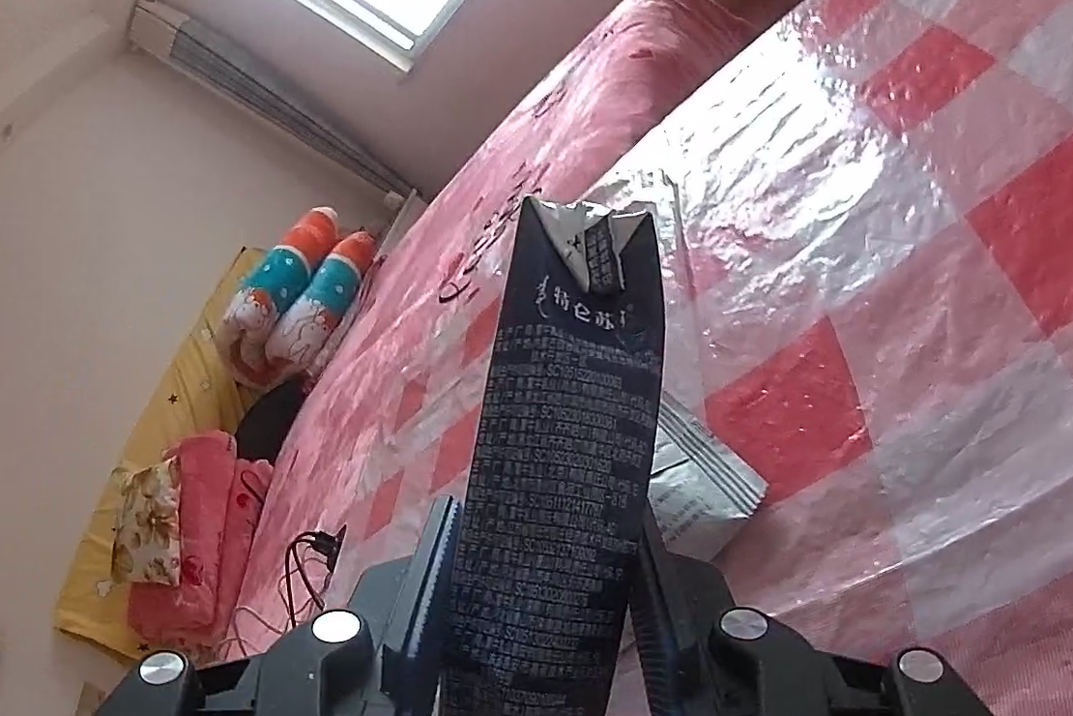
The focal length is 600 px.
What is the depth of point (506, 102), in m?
2.661
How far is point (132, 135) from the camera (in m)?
2.358
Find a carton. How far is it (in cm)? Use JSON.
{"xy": [565, 450], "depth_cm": 10.4}
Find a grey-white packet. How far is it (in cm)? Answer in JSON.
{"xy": [700, 489], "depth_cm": 17.8}
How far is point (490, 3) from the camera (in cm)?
229.5
